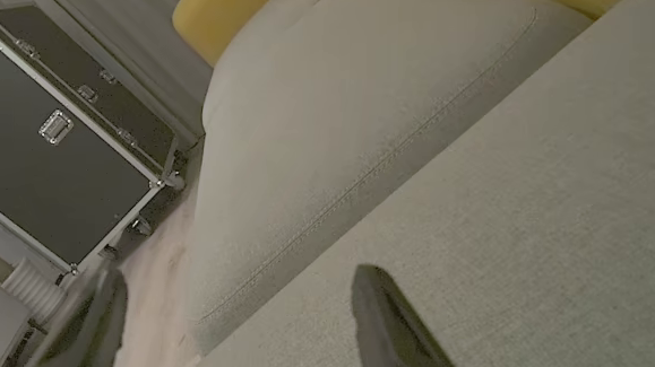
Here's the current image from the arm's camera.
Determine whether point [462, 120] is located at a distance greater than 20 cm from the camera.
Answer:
Yes
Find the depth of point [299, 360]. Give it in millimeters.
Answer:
The depth is 337 mm.
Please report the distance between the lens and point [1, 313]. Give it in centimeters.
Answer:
Looks like 266.5 cm.
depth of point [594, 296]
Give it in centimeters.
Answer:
23.7 cm or so.
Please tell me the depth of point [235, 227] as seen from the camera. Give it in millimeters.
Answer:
Point [235, 227] sits about 694 mm away.
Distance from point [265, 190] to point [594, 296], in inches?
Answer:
Approximately 19.6 in.
